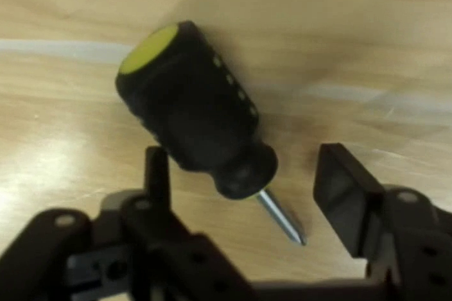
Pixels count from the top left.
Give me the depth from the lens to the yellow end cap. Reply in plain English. The camera is separated from the yellow end cap by 6 inches.
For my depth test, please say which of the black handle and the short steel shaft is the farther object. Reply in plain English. As for the black handle and the short steel shaft, the farther away is the short steel shaft.
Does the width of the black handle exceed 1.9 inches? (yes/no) no
